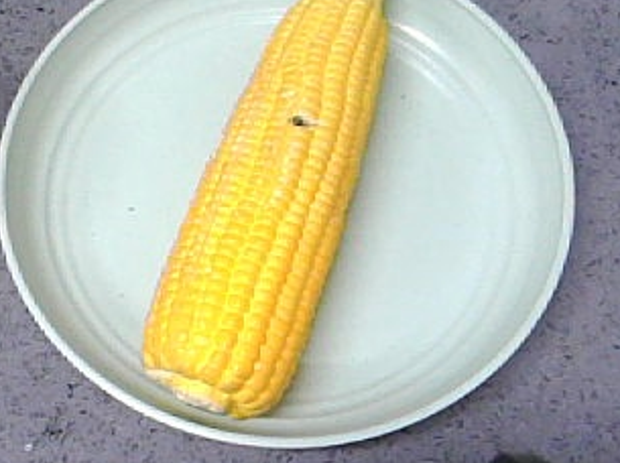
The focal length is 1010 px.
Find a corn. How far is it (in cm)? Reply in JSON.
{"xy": [228, 323], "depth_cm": 30.6}
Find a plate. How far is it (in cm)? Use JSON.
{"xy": [446, 273], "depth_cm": 35.1}
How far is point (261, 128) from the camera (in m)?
0.330
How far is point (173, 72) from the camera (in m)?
0.387
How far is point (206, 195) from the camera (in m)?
0.330
